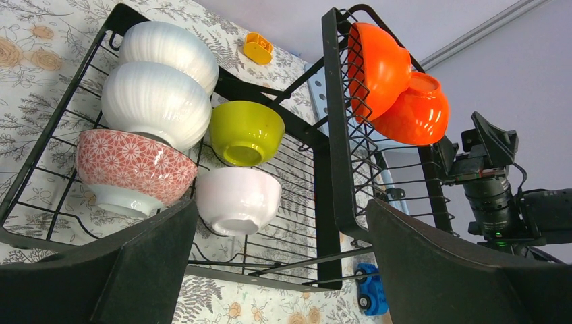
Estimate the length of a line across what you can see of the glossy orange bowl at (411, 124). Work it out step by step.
True span ~ 8.2 cm
Edge pixels: (398, 141), (440, 88)
Span in pixels = sqrt((440 - 398)**2 + (141 - 88)**2) = 68 px
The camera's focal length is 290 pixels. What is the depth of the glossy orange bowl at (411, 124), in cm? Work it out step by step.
Distance = focal length * true span / span in pixels = 290 * 8.2 / 68 = 35.0 cm
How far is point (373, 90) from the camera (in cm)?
29.6
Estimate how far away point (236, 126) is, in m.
0.379
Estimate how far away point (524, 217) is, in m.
0.411
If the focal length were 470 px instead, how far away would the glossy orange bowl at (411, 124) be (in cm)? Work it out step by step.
Distance = focal length * true span / span in pixels = 470 * 8.2 / 68 = 56.7 cm
